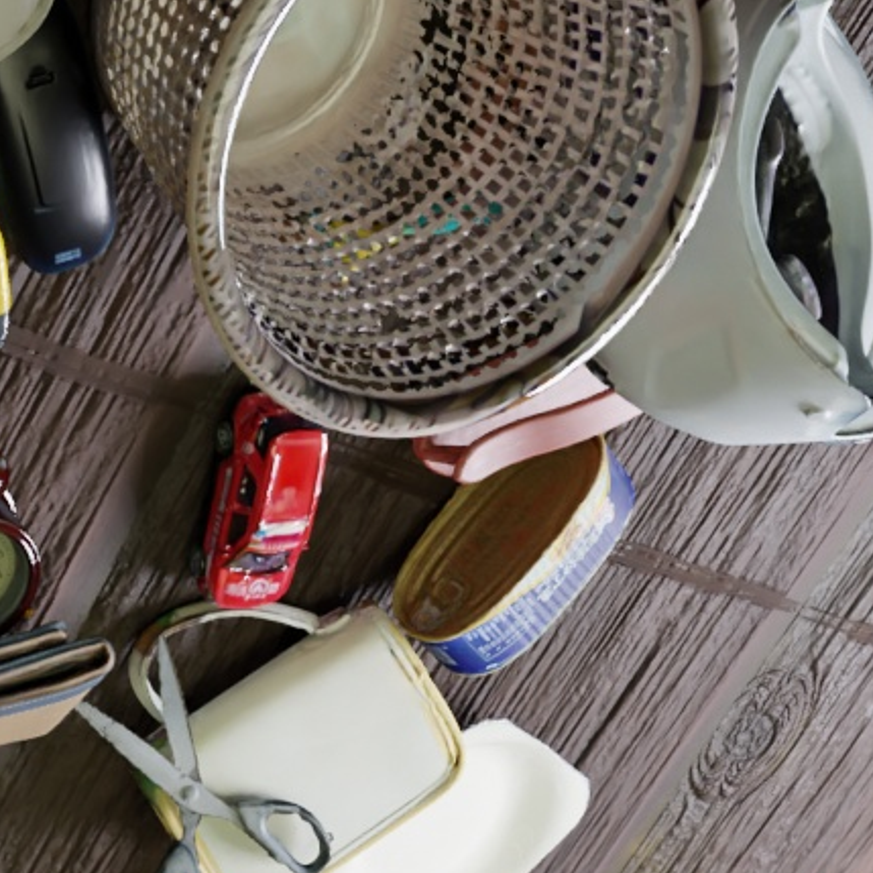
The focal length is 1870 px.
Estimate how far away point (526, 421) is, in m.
0.921
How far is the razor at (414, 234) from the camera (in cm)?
88.9
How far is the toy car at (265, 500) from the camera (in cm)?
92.3
